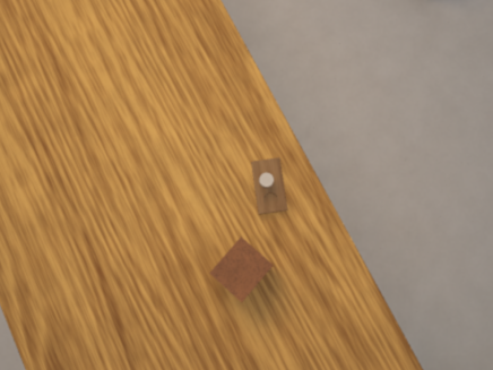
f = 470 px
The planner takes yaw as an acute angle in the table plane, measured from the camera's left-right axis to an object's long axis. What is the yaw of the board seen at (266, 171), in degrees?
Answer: 82
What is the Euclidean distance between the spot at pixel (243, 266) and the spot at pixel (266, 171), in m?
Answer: 0.191
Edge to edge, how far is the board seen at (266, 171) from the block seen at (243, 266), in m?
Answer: 0.053
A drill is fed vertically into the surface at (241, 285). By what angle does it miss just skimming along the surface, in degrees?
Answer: 90
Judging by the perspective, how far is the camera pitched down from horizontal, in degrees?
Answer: 80
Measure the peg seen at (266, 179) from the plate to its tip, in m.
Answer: 0.020
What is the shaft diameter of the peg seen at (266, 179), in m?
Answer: 0.026
